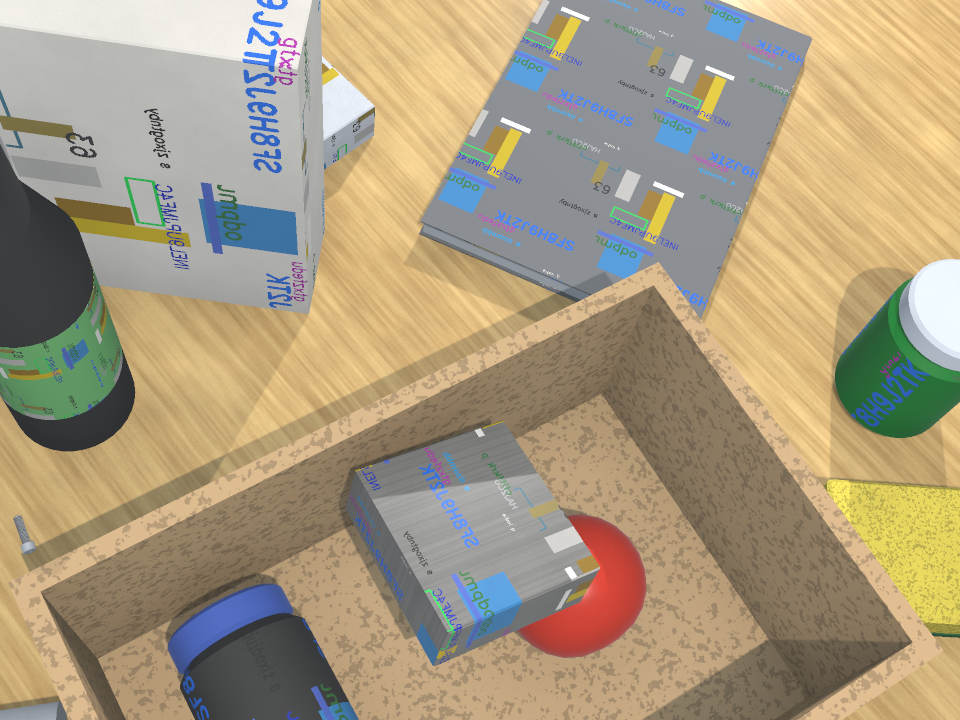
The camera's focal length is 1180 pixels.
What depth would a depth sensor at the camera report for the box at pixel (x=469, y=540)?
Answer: 48.4 centimetres
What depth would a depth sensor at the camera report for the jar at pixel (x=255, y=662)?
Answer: 49.2 centimetres
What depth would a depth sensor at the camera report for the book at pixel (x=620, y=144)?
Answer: 69.2 centimetres
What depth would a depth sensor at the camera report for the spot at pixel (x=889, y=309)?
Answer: 58.7 centimetres
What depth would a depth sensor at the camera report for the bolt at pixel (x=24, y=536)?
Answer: 56.4 centimetres
